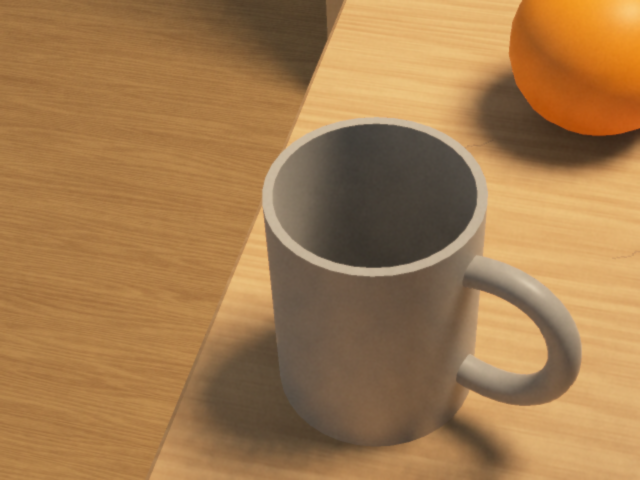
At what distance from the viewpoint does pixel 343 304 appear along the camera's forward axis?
34.9 cm

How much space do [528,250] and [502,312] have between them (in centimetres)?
3.2

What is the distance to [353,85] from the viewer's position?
52.2 cm

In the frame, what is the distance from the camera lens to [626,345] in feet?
1.39

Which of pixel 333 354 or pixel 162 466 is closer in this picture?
pixel 333 354

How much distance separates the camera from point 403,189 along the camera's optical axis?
399mm

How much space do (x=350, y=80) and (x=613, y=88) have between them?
0.12 m

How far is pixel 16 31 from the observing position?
2.08 metres

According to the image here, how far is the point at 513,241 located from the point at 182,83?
1.56m

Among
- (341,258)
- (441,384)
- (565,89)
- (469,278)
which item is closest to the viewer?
(469,278)

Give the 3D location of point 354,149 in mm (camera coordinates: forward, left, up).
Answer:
(388, -11, 28)

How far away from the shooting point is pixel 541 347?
16.65 inches

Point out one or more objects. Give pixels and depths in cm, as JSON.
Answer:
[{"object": "mug", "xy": [401, 319], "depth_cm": 35.2}]

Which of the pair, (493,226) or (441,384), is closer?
(441,384)

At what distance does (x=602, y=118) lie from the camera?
18.26 inches

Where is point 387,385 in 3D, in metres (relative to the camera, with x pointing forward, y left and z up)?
(0.374, -0.021, -0.044)

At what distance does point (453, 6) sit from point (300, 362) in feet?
0.77

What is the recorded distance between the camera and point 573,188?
47.5cm
